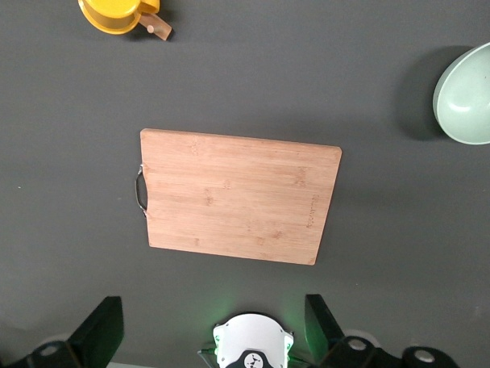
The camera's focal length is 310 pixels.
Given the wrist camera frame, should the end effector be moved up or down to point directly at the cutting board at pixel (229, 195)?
Up

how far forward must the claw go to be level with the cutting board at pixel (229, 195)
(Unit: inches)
15.5 in

